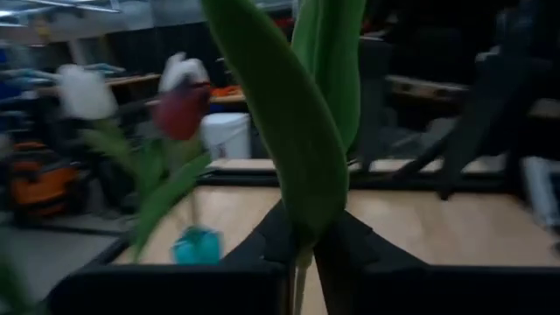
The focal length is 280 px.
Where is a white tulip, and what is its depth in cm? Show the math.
Pixel: (86, 94)
Opposite edges: (86, 70), (89, 119)
Span in the image = sqrt((89 - 86)^2 + (119 - 70)^2) = 49 px
Real span: about 4.2 cm
Distance from the camera = focal length * real span / span in the image = 280 * 4.2 / 49 = 24.0 cm
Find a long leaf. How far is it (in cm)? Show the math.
Pixel: (294, 122)
Opposite edges: (256, 123), (321, 96)
Span in the image = sqrt((321 - 256)^2 + (123 - 96)^2) = 70 px
Real span: about 2.0 cm
Distance from the camera = focal length * real span / span in the image = 280 * 2.0 / 70 = 8.0 cm
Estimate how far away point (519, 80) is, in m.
0.135
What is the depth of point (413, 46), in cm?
17.6
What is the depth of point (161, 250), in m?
0.516
